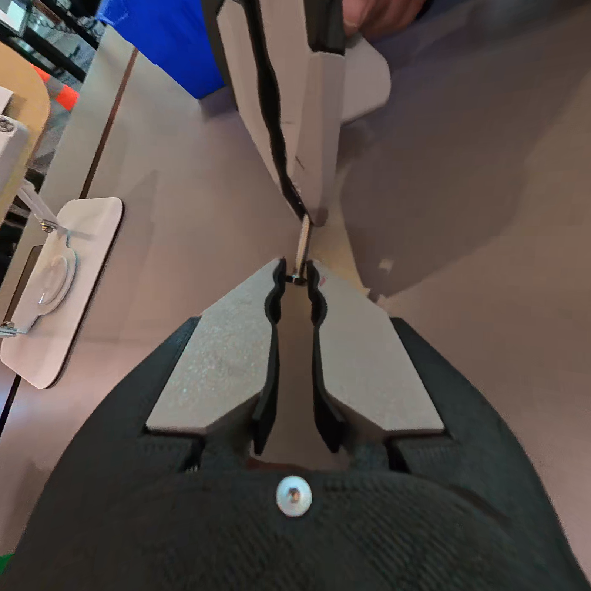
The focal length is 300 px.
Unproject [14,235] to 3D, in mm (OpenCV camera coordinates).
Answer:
(-1260, -272, 1333)

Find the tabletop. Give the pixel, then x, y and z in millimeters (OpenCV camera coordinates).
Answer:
(518, 202), at (114, -48, 151)

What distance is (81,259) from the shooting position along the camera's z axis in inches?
13.98

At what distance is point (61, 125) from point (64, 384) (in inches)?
145.28

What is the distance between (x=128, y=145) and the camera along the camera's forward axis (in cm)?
39.0

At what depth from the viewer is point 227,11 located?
126 mm

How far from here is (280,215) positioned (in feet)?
0.745

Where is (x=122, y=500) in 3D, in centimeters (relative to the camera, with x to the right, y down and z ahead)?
(-3.1, 3.6, 5.4)

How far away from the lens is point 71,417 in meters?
0.286

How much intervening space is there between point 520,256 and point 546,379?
58mm

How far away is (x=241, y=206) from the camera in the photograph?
25.1 centimetres

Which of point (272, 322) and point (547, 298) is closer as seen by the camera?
point (272, 322)

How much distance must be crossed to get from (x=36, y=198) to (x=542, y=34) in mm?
439

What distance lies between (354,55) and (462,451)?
14.6cm

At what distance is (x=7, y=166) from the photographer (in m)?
0.235

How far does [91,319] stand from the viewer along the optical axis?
31.4 centimetres

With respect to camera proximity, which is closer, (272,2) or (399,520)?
(399,520)

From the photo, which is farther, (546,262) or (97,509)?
(546,262)
